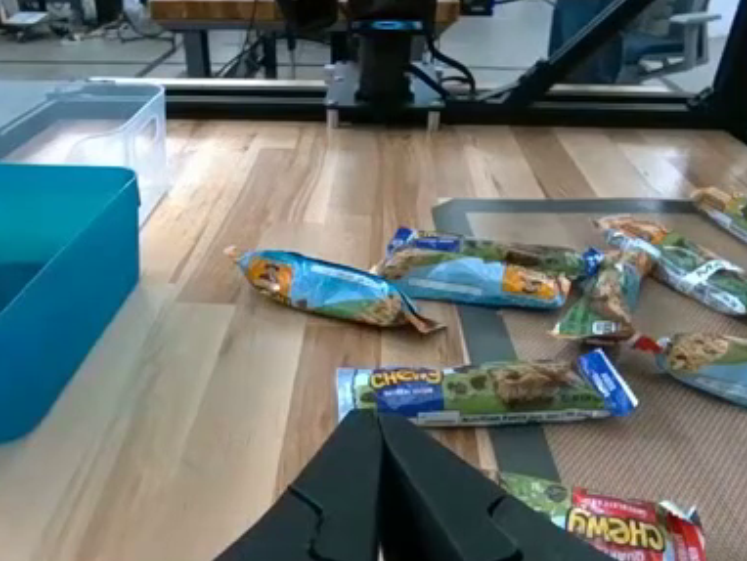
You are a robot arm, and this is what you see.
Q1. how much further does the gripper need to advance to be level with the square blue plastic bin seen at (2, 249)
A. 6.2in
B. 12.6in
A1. B

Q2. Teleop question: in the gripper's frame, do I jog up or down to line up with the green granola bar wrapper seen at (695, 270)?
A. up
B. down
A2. B

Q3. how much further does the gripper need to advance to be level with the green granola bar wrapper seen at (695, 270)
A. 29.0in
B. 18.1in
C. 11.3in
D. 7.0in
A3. C

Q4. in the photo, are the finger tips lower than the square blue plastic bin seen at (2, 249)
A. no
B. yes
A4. B

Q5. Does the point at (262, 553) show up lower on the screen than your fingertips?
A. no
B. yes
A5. B

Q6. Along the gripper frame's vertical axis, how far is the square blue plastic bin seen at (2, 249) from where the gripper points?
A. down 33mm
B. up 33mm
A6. A

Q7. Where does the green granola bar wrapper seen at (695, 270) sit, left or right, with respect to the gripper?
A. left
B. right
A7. B

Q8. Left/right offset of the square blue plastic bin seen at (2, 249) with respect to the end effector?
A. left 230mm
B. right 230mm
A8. A

